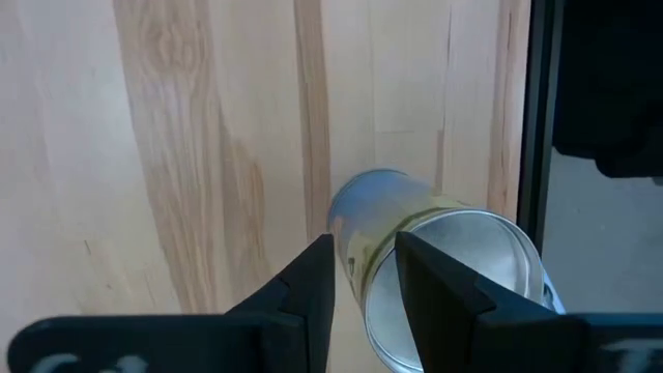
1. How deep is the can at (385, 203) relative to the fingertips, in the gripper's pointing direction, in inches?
Looks like 1.4 inches.
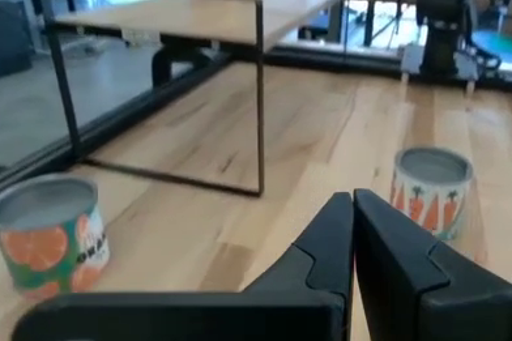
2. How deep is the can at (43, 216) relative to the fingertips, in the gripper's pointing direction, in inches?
Looks like 6.3 inches.
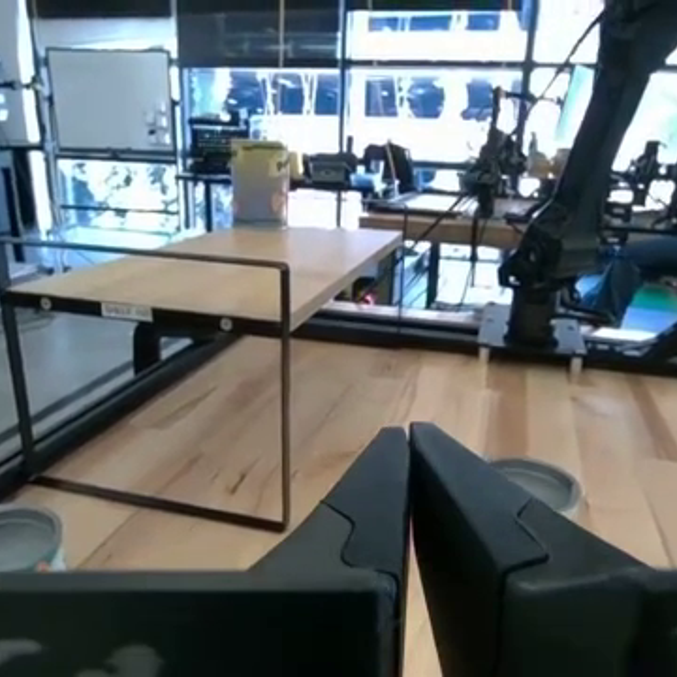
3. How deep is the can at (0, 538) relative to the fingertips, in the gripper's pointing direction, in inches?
Looks like 6.5 inches.
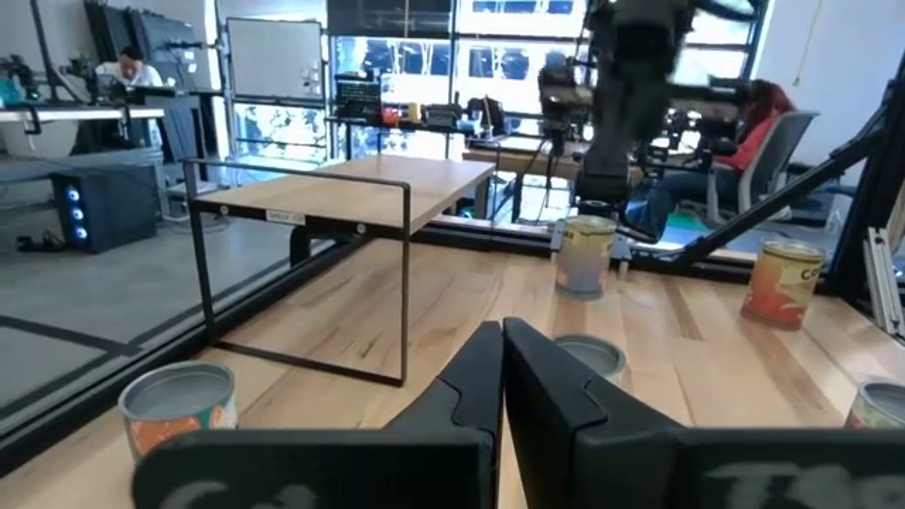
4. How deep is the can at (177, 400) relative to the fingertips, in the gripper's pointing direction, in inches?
Looks like 6.2 inches.
